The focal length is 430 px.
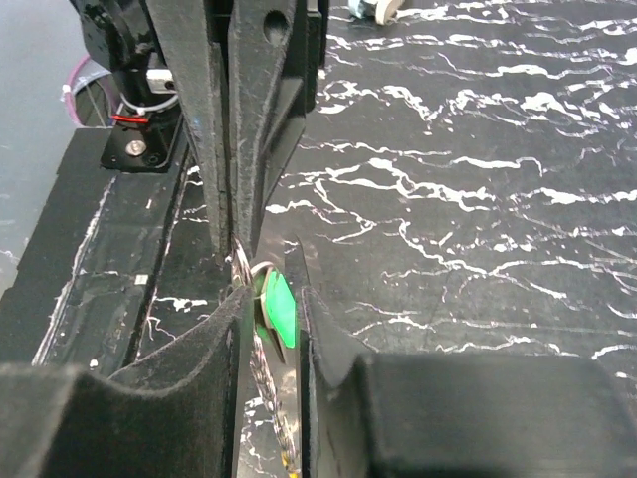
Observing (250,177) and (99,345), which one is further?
(99,345)

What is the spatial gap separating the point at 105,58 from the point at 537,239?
1.334 feet

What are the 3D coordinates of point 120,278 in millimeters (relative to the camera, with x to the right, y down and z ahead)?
(-167, 33, 353)

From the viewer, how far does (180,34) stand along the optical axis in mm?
136

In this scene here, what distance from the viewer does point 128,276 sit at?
13.94 inches

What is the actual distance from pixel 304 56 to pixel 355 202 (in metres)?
0.234

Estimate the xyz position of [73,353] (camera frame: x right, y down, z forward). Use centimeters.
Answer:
(-18.9, 8.8, 31.8)

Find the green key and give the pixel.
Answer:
(278, 311)

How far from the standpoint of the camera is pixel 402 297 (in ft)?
1.128

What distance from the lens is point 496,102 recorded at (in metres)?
0.463

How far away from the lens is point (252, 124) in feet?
0.471

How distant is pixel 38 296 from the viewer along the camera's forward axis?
13.45 inches

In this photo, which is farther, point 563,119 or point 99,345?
point 563,119

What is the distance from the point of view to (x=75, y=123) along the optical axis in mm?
449

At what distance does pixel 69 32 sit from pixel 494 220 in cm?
56.1

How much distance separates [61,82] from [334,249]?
1.274 feet

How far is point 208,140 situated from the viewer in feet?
0.473

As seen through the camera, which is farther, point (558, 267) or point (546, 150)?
point (546, 150)

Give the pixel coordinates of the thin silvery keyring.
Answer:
(242, 265)
